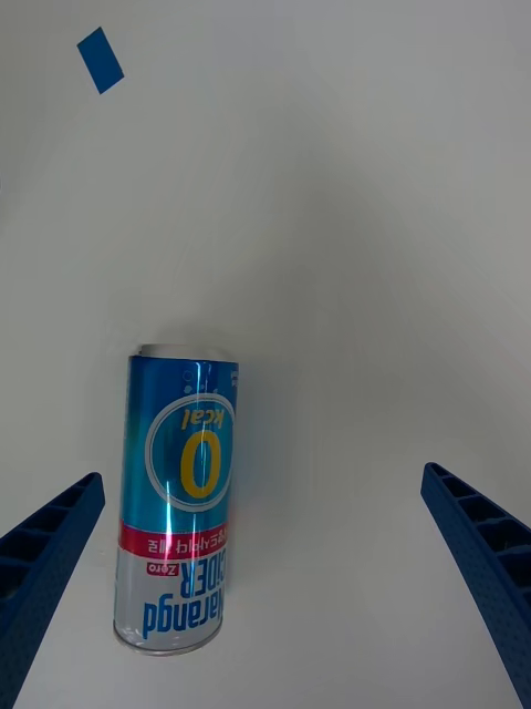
1. Would a 28 millimetres slot accommodate the can at 177,499 widthwise?
nope
2. Figure out the length of the can at 177,499. Reply in plain English.
In real life, the can at 177,499 is about 130 millimetres long.
3. What's the depth to the can at 177,499? Reply in plain English.
The can at 177,499 appears at a camera distance of 187 millimetres.
